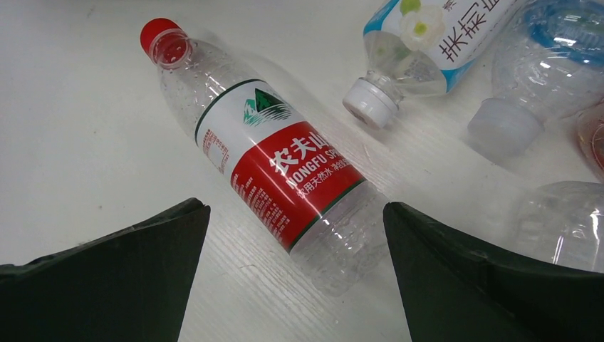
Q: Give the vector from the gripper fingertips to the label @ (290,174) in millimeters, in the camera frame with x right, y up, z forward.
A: [-2, 16, 9]
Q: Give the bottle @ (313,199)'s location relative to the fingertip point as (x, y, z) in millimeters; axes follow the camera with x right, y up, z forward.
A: [9, 3, 4]
